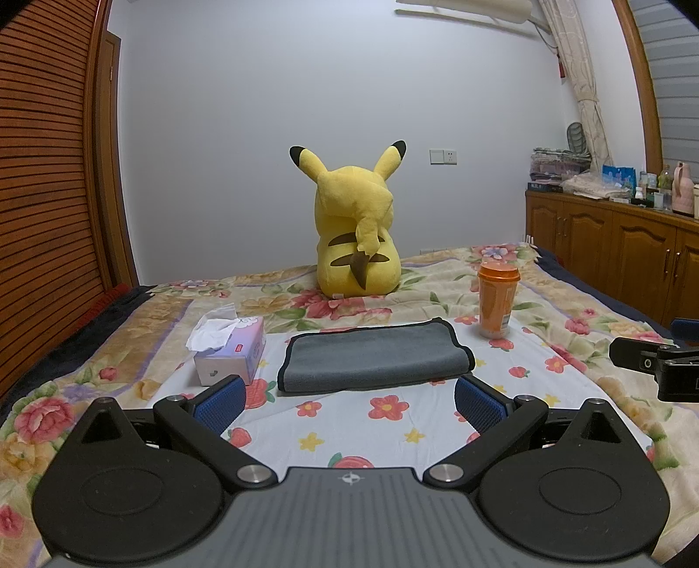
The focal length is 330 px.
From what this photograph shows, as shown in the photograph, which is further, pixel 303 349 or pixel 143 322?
pixel 143 322

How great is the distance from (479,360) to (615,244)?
4.163ft

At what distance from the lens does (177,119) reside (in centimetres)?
150.3

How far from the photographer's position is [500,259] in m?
1.122

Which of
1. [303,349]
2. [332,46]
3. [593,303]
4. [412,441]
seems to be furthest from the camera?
[332,46]

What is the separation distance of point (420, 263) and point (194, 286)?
0.789m

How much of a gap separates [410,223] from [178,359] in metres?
1.596

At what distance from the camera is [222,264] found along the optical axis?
73.01 inches

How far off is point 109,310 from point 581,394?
1.109 metres

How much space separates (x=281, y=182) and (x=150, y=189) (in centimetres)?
85.1

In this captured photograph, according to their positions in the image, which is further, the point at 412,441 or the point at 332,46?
the point at 332,46

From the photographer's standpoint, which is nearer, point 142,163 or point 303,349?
point 303,349

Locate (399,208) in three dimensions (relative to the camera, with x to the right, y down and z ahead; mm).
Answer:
(271, -557, 1860)

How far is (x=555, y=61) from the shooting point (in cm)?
150.0

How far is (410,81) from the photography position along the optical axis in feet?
5.191

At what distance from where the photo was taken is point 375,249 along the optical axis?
2.745 feet

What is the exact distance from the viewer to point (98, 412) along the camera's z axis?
0.071 m

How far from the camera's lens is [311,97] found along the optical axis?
5.163 ft

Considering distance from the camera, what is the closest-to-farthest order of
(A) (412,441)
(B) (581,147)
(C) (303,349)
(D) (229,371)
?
(A) (412,441) < (D) (229,371) < (C) (303,349) < (B) (581,147)

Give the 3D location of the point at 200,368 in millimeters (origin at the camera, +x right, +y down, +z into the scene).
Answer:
(-249, 107, 480)

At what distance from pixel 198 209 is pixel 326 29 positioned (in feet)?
4.406

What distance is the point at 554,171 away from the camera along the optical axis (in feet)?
5.178

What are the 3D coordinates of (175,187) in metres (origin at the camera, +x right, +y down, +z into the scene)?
(-1.071, -0.693, 1.652)
